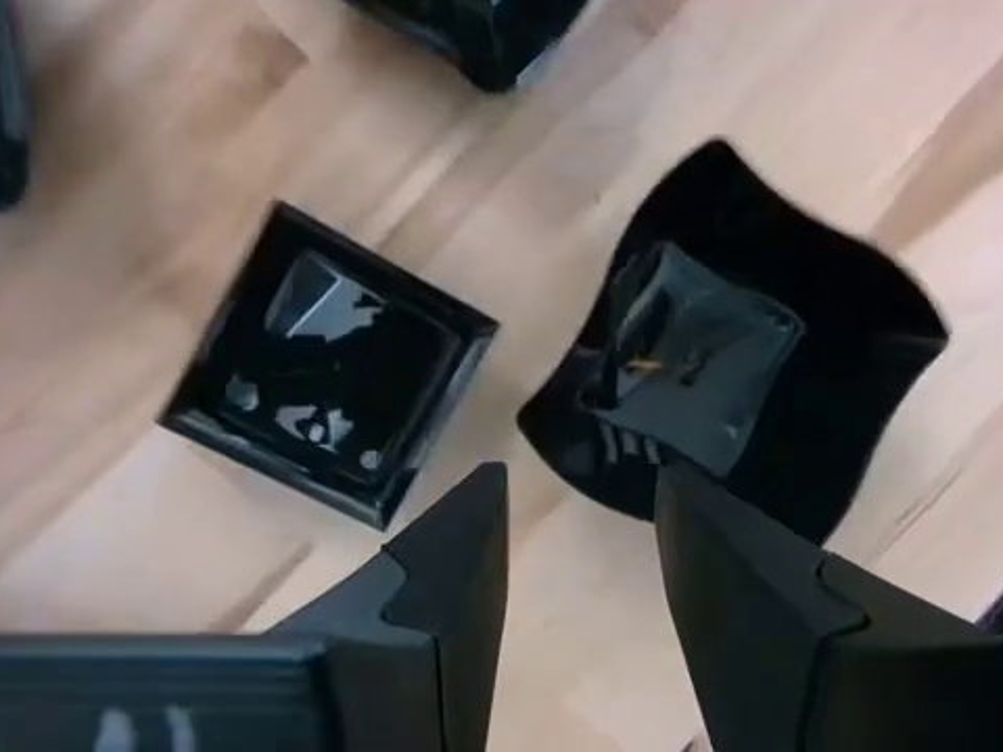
Measure the width of the shiny square black dish at pixel (329, 387) from the image. I need it in mm. -> 64 mm
Find the distance between the shiny square black dish at pixel (329, 387) and the camera. I need it in mm. -> 179 mm
Estimate the distance from the camera to the wavy-edged dish at pixel (747, 377). I need it in mm. -> 182 mm
